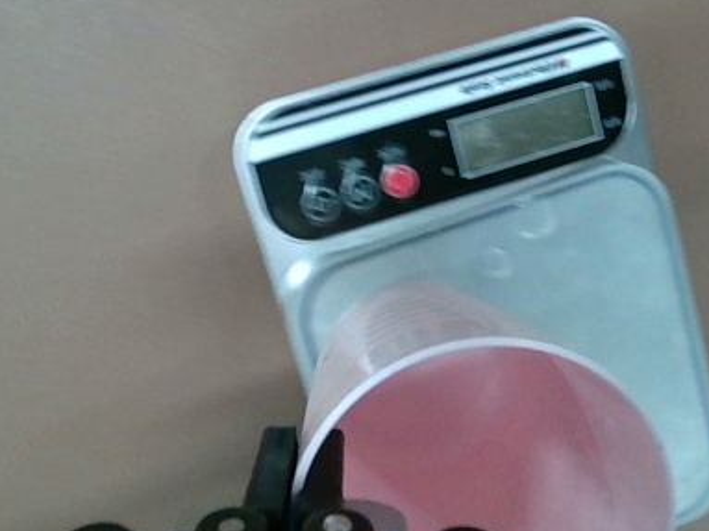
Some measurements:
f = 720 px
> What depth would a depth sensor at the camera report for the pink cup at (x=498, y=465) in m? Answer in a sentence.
The photo places the pink cup at (x=498, y=465) at a depth of 0.211 m.
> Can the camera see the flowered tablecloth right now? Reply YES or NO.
NO
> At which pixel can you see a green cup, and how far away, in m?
I can't see the green cup here.
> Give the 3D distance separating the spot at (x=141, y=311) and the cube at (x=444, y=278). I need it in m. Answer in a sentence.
This photo doesn't show any cube.
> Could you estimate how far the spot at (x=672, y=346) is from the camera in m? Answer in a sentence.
The spot at (x=672, y=346) has a depth from the camera of 0.264 m.
